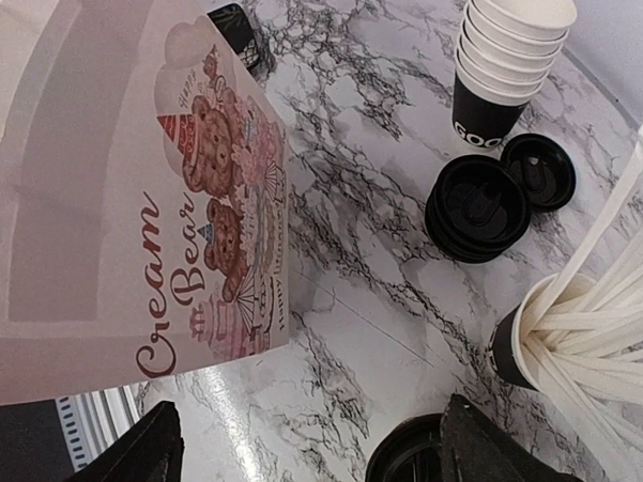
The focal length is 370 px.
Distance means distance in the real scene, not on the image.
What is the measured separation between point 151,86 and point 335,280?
0.249m

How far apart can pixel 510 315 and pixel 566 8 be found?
24.9cm

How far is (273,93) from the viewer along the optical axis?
0.451 meters

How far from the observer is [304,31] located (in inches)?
19.39

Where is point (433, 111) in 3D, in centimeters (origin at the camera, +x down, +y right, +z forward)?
(-15.3, 13.4, 40.6)

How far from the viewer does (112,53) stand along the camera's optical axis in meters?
0.119

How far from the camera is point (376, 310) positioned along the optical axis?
33.6cm

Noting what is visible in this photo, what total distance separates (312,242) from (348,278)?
52 millimetres

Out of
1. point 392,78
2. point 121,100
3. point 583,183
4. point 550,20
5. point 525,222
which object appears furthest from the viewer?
point 392,78

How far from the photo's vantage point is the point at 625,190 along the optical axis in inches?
5.47

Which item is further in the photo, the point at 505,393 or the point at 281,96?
the point at 281,96

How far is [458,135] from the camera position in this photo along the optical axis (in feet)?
1.228

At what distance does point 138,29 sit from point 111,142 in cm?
5.8

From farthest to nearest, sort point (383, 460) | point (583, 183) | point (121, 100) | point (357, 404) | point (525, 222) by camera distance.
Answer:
point (583, 183), point (357, 404), point (525, 222), point (383, 460), point (121, 100)

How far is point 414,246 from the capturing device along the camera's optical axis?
1.155 ft

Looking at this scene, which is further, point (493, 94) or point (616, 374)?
point (493, 94)

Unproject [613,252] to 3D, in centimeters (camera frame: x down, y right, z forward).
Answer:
(1.4, 31.8, 31.5)

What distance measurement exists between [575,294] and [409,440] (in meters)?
0.145

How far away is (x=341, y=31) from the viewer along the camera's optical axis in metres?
0.480

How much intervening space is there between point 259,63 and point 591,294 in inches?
18.90

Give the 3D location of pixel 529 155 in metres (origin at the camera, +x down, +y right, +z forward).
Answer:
(-0.094, 0.232, 0.360)

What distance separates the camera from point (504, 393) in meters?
0.289

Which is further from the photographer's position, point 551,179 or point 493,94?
point 551,179
